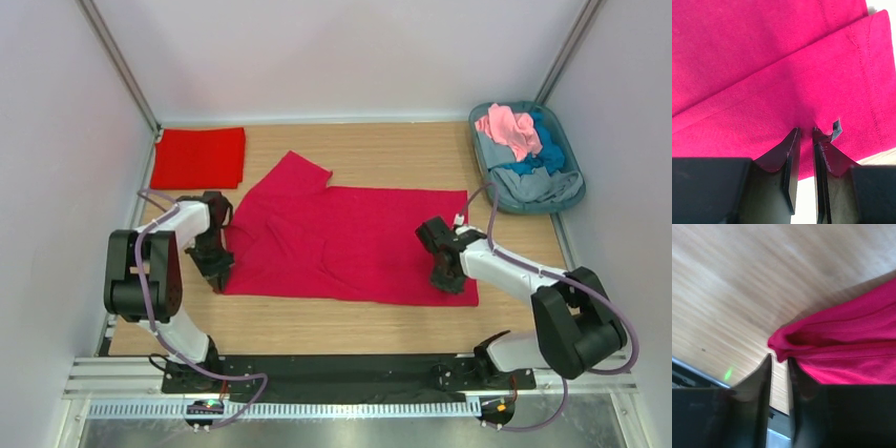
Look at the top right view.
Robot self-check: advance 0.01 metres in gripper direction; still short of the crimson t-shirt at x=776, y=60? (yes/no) Yes
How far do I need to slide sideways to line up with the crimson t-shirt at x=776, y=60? Should be 0.020 metres to the left.
